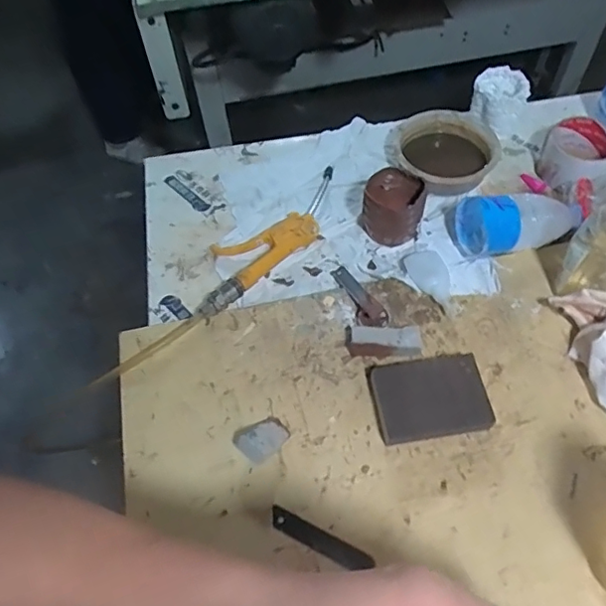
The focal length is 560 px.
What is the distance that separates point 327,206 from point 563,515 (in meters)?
0.420

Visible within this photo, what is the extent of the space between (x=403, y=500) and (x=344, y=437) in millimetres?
76

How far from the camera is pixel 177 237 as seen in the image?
0.678 m

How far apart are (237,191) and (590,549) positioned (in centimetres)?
52.9

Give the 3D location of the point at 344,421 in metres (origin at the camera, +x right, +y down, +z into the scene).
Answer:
(0.039, 0.113, 0.529)

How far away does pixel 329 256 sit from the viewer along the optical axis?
0.645 metres

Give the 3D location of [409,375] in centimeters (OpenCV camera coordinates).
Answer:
(10.3, 6.9, 53.6)

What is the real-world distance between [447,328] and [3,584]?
0.438 m

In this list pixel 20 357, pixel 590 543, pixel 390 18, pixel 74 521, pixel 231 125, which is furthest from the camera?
pixel 231 125

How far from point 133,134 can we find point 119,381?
146.1 cm

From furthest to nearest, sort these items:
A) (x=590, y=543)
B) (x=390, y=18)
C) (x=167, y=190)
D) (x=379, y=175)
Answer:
1. (x=390, y=18)
2. (x=167, y=190)
3. (x=379, y=175)
4. (x=590, y=543)

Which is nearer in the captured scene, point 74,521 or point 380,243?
point 74,521

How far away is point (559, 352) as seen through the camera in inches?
21.86

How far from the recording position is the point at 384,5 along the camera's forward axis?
4.294ft

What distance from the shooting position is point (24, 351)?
1.525 metres

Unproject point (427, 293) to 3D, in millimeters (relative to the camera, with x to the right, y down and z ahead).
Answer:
(132, -10, 592)

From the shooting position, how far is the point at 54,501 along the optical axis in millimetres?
324

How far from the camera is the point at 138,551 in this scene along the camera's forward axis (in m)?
0.283

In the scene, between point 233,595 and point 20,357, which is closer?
point 233,595

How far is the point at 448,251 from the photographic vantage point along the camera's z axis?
656 mm

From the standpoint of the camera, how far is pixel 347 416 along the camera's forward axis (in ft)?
1.743

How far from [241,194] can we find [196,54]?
74.5 centimetres

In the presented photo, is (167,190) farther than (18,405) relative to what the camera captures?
No
